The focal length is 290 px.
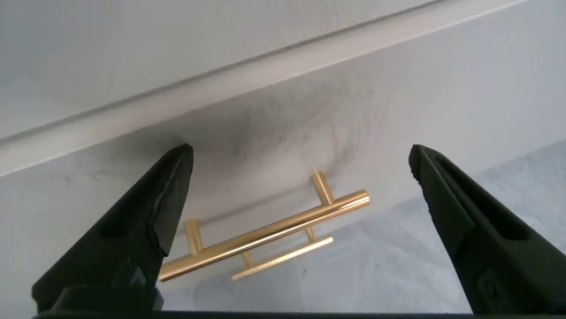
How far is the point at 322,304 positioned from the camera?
1.981 ft

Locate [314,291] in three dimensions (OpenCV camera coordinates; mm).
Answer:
(68, 277, 615)

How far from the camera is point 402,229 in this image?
2.089ft

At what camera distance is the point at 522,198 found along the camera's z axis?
0.640 meters

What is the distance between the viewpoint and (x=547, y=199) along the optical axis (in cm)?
63.5

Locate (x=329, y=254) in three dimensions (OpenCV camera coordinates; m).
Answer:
(0.103, 0.206, 0.634)

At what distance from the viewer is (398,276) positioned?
608 mm

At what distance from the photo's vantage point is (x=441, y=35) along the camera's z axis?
0.143 m

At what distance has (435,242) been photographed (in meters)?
0.621

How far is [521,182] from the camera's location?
0.652m

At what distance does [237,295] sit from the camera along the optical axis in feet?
2.025

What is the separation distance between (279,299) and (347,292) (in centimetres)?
14.2

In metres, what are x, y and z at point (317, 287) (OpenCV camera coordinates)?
(0.076, 0.270, 0.616)
